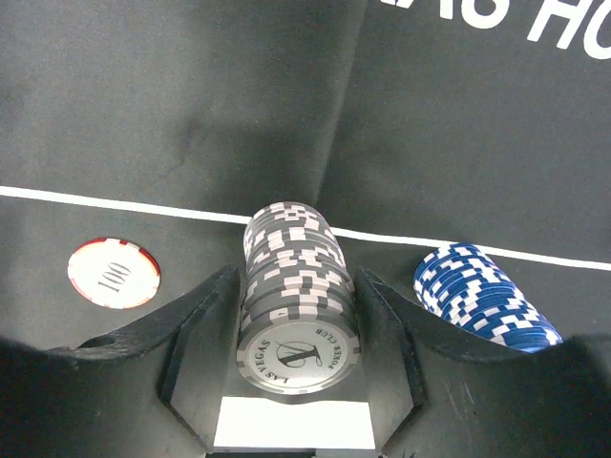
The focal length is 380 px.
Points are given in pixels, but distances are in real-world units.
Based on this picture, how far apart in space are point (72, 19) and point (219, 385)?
12.9 cm

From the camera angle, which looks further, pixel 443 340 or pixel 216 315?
pixel 216 315

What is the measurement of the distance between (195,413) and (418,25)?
14.2 centimetres

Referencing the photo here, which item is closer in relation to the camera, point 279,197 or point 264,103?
point 264,103

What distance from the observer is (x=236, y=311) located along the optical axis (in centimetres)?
15.3

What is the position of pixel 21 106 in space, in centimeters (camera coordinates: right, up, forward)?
(-10.2, 4.4, 13.4)

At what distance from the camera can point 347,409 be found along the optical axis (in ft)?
0.837

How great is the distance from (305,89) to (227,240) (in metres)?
0.075

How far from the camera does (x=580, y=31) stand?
5.42 inches

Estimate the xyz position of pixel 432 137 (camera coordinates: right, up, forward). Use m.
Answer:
(0.054, 0.037, 0.155)

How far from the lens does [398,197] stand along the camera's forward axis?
169 millimetres

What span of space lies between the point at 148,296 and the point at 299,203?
3.43 inches

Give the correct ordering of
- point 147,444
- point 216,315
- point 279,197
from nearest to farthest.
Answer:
point 147,444 < point 216,315 < point 279,197

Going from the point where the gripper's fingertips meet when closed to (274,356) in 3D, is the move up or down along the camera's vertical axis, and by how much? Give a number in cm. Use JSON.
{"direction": "down", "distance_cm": 2.1}

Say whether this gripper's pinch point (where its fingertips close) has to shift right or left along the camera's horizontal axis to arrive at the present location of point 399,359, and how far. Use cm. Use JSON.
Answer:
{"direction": "right", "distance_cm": 2.5}

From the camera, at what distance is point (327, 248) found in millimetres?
139

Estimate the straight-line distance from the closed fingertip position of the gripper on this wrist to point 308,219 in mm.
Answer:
23

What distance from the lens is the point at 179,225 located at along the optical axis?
6.54 inches

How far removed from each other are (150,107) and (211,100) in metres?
0.023

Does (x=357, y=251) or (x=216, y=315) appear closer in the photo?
(x=216, y=315)

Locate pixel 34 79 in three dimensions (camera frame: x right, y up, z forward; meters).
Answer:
(-0.094, 0.052, 0.130)

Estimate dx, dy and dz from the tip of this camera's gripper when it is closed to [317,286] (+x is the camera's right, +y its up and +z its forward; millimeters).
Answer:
(7, 1, -33)

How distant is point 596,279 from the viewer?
208 millimetres

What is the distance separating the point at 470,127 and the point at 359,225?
0.205 ft

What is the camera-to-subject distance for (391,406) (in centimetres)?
9.3

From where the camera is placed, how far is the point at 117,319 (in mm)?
192

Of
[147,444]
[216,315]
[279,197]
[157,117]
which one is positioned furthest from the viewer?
[279,197]
